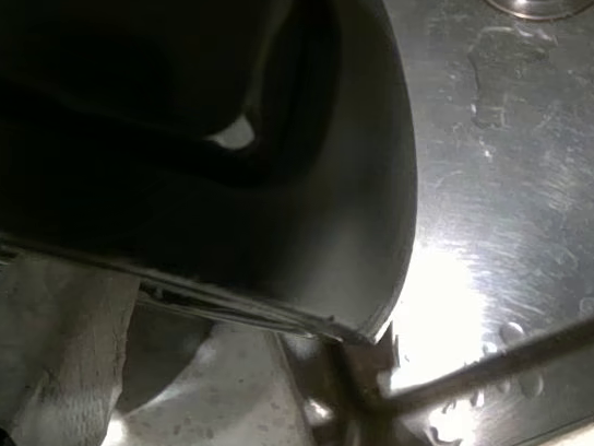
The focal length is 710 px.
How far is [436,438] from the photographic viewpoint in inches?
18.23

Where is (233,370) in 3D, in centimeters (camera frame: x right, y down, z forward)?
(-2.2, 5.4, 26.0)

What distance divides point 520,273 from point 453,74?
15.3 centimetres

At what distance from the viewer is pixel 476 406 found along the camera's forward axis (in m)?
0.469

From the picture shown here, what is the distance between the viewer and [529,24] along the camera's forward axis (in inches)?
20.32

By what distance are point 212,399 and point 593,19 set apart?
41.4 centimetres

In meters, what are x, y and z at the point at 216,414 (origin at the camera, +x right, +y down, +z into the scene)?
(-0.028, 0.069, 0.257)

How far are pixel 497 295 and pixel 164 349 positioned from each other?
0.300m

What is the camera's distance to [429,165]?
0.507m

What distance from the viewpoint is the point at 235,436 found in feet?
0.836

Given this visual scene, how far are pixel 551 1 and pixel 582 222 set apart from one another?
0.167 m

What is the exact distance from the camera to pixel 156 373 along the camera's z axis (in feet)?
0.849

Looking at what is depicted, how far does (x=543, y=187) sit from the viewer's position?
1.639ft

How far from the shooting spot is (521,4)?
20.49 inches
